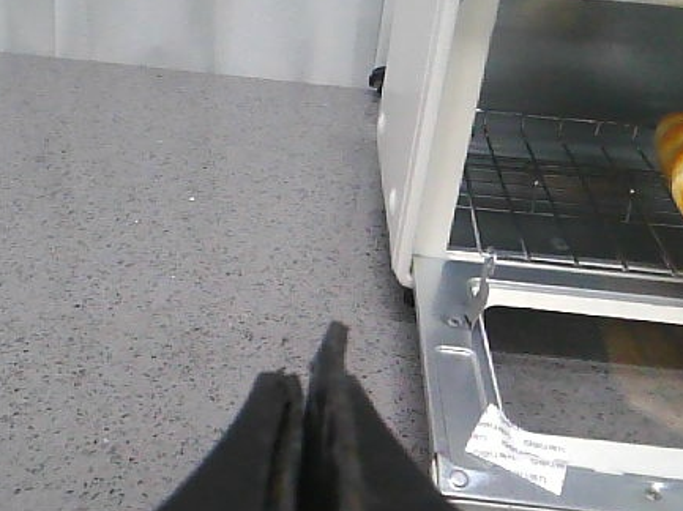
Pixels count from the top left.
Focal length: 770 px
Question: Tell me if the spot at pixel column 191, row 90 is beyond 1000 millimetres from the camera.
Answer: no

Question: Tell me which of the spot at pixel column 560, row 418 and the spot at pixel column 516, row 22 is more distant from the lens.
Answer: the spot at pixel column 516, row 22

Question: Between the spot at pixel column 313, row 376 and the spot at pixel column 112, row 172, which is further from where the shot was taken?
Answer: the spot at pixel column 112, row 172

